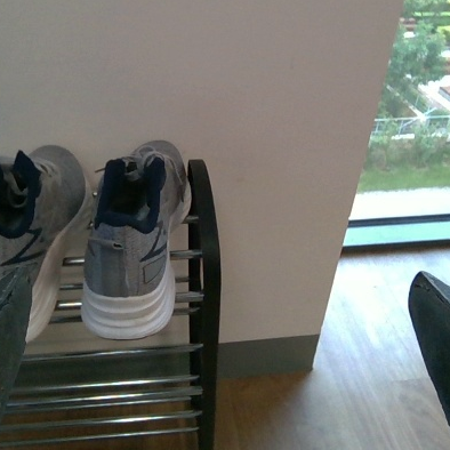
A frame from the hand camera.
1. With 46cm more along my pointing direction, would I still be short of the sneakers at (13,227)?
No.
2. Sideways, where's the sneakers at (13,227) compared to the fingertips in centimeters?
Left 16.3cm.
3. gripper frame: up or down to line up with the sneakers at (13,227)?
Down.
